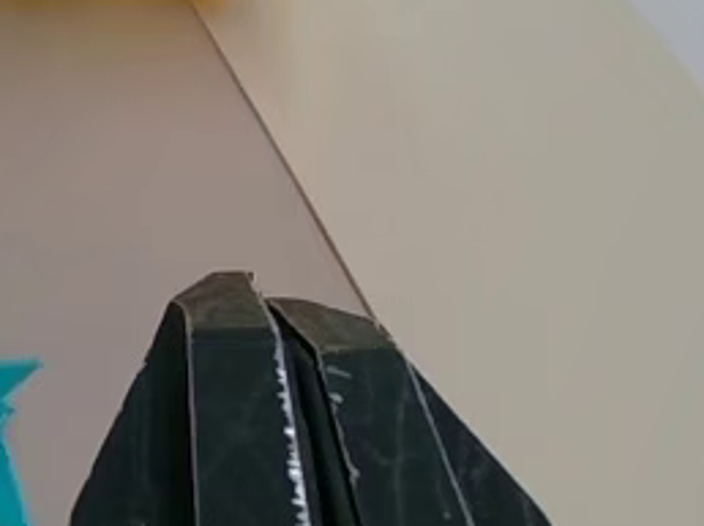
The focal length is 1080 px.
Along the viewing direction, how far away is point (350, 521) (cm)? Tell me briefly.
Approximately 6.4 cm.

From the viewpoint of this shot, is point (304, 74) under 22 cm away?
no

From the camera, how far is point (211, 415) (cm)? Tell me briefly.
Somewhere near 6.8 cm.

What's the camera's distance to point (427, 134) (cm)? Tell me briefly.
51.2 cm from the camera.

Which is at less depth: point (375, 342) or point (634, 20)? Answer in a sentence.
It's point (375, 342).

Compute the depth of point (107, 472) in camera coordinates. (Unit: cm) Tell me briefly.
Close to 6.8 cm.

